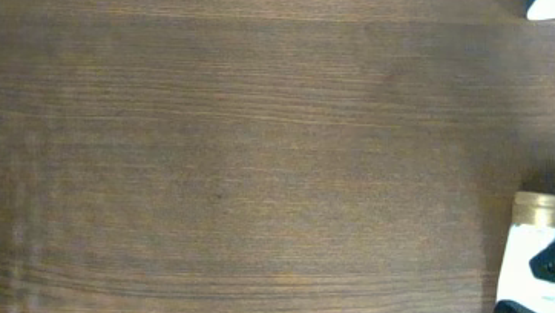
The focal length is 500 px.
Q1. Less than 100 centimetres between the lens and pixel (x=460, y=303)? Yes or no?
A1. Yes.

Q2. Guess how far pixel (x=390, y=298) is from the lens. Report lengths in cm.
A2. 44.5

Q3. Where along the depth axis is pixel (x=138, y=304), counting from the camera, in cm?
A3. 43.7

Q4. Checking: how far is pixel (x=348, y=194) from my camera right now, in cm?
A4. 46.1

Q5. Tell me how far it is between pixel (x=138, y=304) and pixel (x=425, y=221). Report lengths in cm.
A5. 26.8

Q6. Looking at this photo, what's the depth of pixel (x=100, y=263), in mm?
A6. 442

